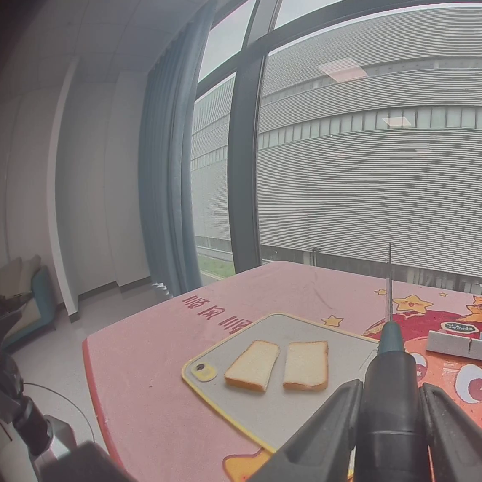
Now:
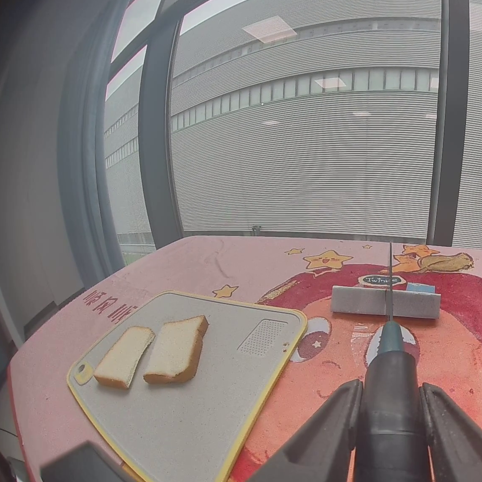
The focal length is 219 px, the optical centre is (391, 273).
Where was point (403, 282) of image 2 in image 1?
[477, 331]
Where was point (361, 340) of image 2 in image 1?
[450, 374]
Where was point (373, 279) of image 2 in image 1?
[453, 326]
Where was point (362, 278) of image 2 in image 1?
[444, 324]
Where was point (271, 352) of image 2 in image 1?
hidden
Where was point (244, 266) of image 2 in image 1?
[342, 300]
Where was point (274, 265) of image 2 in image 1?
[369, 303]
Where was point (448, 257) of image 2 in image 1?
out of view
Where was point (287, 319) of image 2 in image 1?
hidden
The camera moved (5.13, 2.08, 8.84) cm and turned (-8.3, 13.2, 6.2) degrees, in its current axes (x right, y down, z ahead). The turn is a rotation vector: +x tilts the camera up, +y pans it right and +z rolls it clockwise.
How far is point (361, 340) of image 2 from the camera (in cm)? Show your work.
In image 1: (450, 374)
Lens distortion: too large to triangulate
Depth ≈ 19.9 cm
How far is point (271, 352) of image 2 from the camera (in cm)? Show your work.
In image 1: hidden, so can't triangulate
Depth ≈ 17.1 cm
